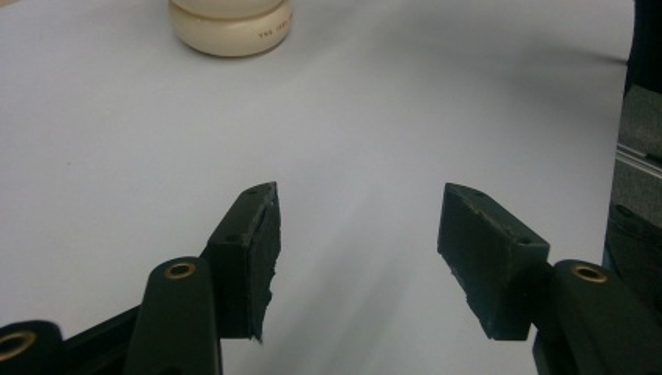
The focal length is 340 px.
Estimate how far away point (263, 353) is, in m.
0.16
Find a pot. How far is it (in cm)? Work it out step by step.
Position in the image: (230, 27)
Edges: (174, 28), (289, 28)
Apparent size = 289 − 174 = 115 px
Real size ≈ 9.2 cm
Depth = focal length × real size ÷ apparent size = 340 × 9.2 ÷ 115 = 27.2 cm
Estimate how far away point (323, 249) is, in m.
0.19
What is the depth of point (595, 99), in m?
0.29
